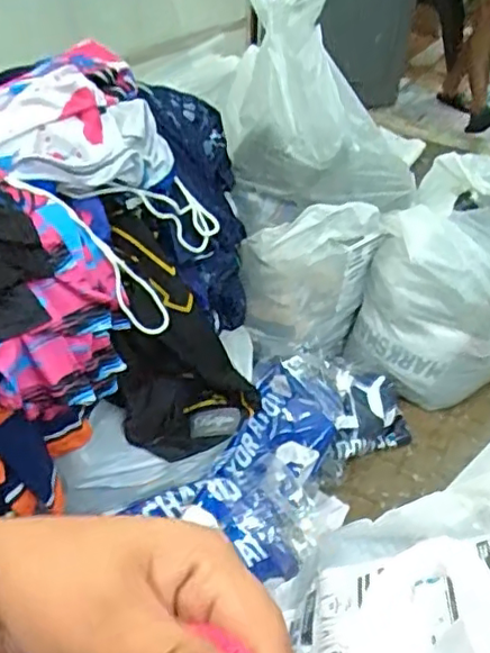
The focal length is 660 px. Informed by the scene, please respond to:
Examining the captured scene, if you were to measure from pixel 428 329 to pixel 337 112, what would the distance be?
46.5 centimetres

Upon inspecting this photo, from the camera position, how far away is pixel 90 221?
1033mm

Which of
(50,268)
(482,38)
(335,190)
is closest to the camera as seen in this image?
(50,268)

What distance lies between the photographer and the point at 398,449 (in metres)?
1.333

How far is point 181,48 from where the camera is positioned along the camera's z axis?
2.418m

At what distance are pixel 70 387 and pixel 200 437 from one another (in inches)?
14.01

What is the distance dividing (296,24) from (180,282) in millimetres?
534

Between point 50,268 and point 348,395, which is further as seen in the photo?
point 348,395

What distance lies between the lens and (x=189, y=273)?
42.71 inches

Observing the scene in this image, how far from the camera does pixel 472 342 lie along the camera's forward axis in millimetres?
1345

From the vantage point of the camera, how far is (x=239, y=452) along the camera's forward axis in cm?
114.6

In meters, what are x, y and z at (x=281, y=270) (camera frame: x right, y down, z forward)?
(0.071, -0.108, 1.277)

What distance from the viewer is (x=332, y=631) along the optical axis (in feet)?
2.428

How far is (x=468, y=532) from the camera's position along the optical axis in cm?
71.6

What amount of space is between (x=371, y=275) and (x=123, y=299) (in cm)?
60.5

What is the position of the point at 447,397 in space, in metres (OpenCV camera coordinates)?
(0.428, 0.150, 1.376)

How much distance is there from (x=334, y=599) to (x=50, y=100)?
2.547ft

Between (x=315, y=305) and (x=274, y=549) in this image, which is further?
(x=315, y=305)

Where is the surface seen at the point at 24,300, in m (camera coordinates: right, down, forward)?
(-0.256, -0.029, 0.776)

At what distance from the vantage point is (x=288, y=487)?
1103mm

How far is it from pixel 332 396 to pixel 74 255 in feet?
1.882

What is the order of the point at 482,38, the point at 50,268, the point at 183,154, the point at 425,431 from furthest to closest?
1. the point at 482,38
2. the point at 425,431
3. the point at 183,154
4. the point at 50,268

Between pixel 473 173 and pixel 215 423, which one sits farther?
pixel 473 173
